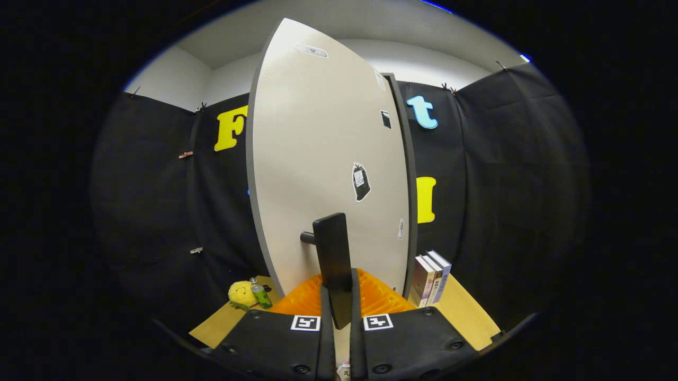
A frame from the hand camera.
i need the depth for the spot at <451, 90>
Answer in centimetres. 78.1
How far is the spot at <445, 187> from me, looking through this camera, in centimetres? 85.6
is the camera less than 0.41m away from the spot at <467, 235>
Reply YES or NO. NO.
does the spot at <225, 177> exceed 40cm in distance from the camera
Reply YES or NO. YES.
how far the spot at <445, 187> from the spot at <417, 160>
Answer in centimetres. 24.1
